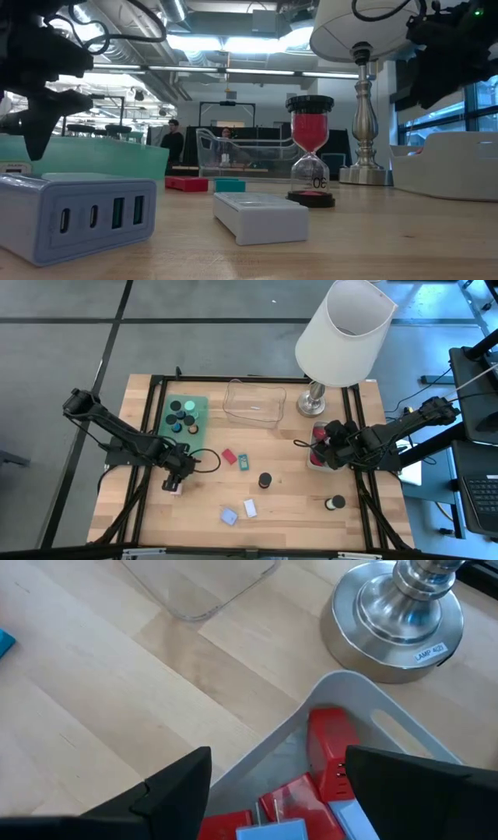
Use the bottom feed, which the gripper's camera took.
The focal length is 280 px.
What is the vertical displacement of the grey tray @ x=342, y=688 from the gripper axis in the end effector's frame? 0.2 centimeters up
side-to-side offset of the grey tray @ x=342, y=688 from fingertips 5.1 centimeters right
Along the gripper's pointing direction, how far is the fingertip plane from the grey tray @ x=342, y=688? about 9.5 centimeters
